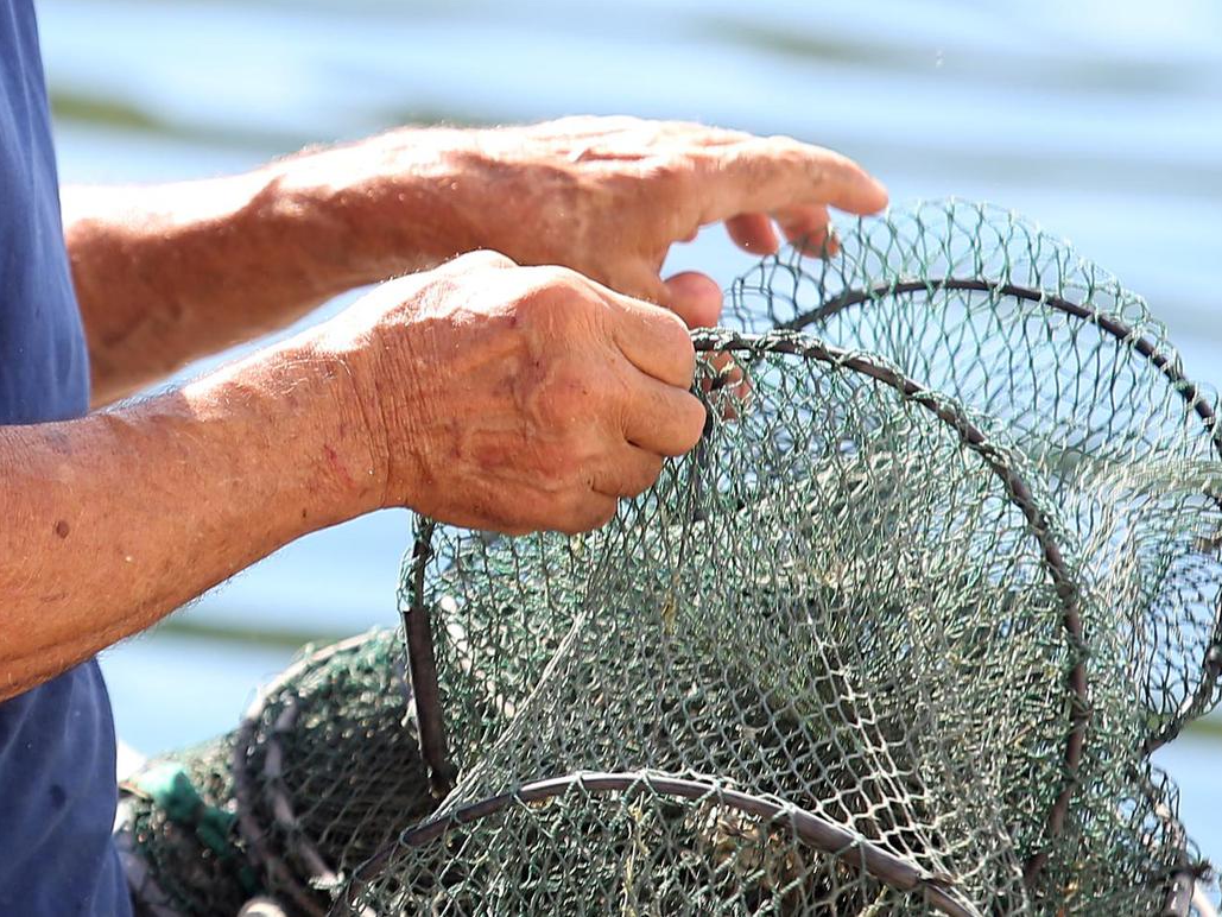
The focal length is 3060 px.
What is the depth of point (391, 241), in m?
1.241
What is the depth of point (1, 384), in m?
1.123
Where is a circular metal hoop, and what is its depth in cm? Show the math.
Position in the image: (967, 440)
Endpoints: (407, 568), (1064, 561)
Size in pixels = √((1064 − 407)² + (568 − 561)²) = 657 px
Actual size ≈ 23.0 cm
Depth = focal length × actual size / size in pixels = 3060 × 23.0 / 657 = 107.1 cm
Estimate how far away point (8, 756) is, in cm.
110.2
